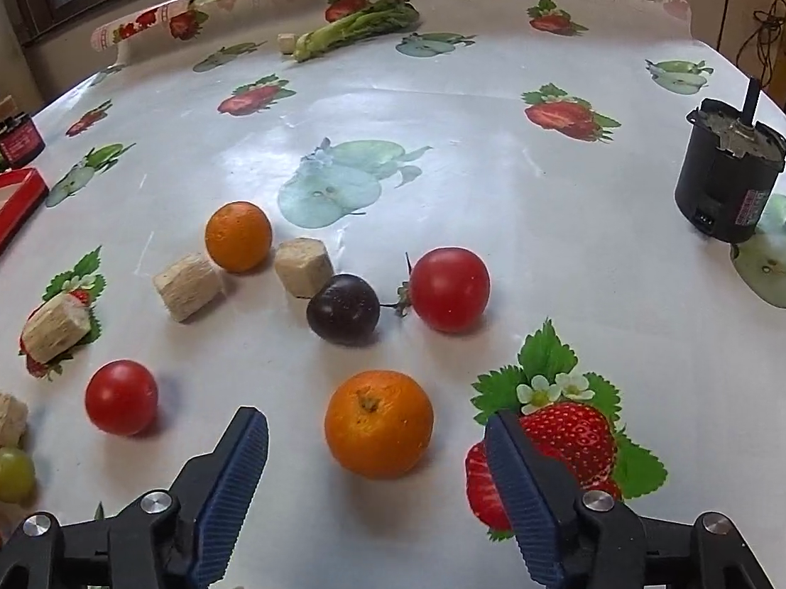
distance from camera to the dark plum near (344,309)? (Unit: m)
about 0.168m
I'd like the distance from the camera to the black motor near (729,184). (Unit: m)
about 0.165m
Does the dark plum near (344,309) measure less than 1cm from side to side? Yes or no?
no
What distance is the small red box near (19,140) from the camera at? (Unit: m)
about 0.376m
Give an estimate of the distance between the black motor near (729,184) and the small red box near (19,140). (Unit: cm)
about 66.8cm
